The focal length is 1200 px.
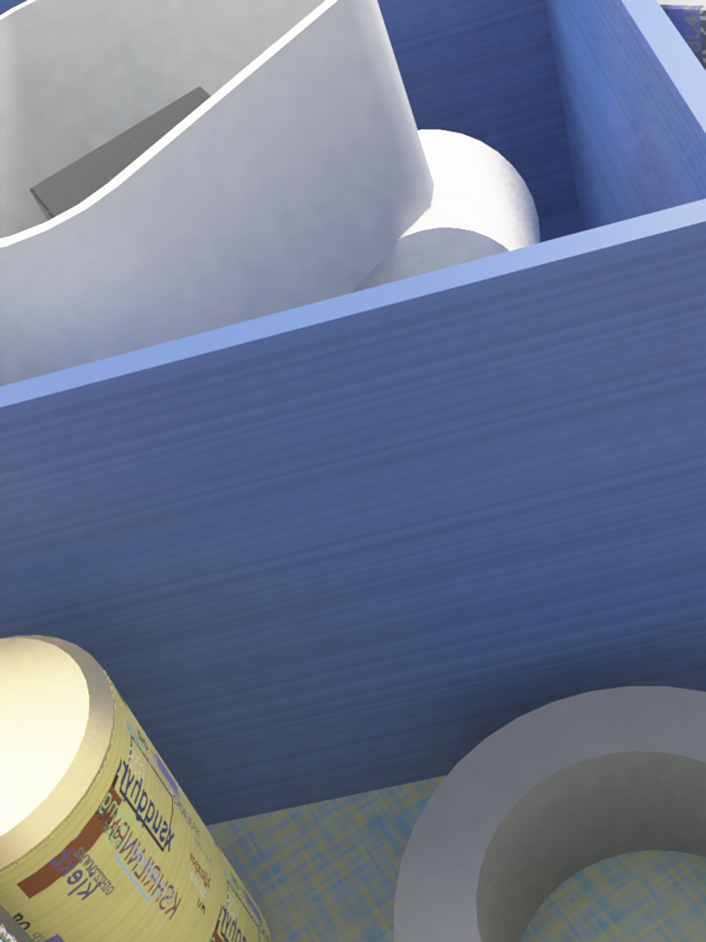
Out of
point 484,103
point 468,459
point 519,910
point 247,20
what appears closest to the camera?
point 468,459

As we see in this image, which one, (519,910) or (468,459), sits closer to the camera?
(468,459)

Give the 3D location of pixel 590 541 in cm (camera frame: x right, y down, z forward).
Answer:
(6.0, 1.8, 30.5)

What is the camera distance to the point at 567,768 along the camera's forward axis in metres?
0.303

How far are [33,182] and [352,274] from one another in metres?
0.167

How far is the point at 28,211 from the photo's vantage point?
46.5 cm

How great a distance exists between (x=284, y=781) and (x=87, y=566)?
10.6 cm

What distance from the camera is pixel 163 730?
0.345 m

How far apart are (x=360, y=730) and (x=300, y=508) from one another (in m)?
0.090

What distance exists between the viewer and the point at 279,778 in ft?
1.191

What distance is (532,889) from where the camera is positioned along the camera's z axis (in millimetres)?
322

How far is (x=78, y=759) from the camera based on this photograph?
0.821 feet

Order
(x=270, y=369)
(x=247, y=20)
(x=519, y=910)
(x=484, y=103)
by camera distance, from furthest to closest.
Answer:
(x=484, y=103) > (x=247, y=20) > (x=519, y=910) > (x=270, y=369)

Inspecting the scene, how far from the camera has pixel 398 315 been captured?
0.841 feet

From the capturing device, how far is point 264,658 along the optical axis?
32.6 centimetres

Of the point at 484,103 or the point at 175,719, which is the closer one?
the point at 175,719

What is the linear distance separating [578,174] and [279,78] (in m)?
0.249

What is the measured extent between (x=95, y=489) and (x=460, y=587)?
9.7cm

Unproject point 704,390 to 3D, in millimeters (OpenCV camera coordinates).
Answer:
(80, -18, 275)

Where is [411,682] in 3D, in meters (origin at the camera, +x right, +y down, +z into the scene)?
(0.016, 0.059, 0.337)

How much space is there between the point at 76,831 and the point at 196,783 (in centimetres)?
11.6

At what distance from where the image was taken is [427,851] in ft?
0.971

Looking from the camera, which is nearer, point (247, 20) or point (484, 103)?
point (247, 20)
